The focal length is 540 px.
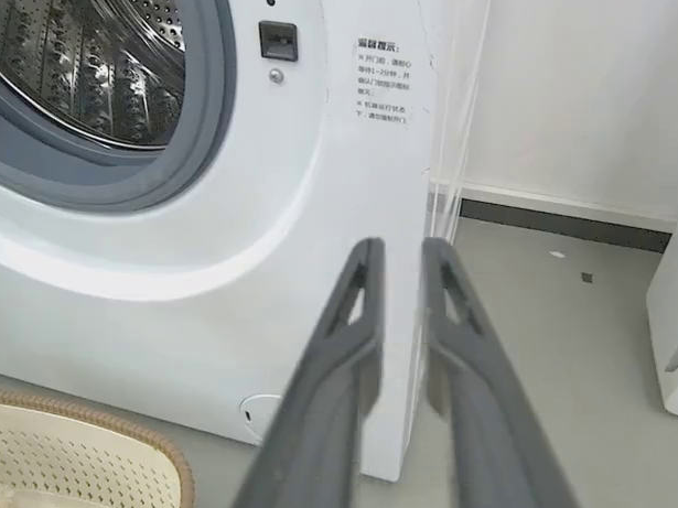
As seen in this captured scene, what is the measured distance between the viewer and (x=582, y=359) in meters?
0.724

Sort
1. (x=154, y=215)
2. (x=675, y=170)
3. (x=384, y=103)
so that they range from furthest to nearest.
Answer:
(x=675, y=170), (x=154, y=215), (x=384, y=103)

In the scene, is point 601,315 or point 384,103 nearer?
point 384,103

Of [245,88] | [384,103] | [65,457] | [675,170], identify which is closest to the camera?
[384,103]

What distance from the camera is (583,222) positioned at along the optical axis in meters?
0.888

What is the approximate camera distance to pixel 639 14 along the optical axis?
0.663 m

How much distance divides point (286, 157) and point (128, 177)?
0.143 meters

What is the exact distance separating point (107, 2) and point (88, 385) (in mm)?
433

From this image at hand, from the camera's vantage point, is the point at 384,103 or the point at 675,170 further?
the point at 675,170

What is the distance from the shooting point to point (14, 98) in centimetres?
53.5

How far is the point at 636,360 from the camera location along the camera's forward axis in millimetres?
719

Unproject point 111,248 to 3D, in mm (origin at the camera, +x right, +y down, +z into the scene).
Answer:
(-199, -6, 500)

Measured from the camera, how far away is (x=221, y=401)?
0.581m

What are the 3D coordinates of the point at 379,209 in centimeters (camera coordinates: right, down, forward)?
(2.7, -2.9, 35.1)

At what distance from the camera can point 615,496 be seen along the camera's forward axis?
588 millimetres

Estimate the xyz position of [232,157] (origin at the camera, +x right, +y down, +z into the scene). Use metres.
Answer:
(-0.075, -0.070, 0.392)

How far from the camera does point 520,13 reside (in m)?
0.717

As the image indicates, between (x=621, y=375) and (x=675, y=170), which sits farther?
(x=675, y=170)

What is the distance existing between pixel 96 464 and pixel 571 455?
511 mm

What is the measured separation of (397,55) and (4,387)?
0.675 meters

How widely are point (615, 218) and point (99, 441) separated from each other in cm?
78.8

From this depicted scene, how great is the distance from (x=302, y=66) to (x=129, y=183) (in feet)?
0.619

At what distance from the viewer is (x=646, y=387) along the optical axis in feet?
2.252
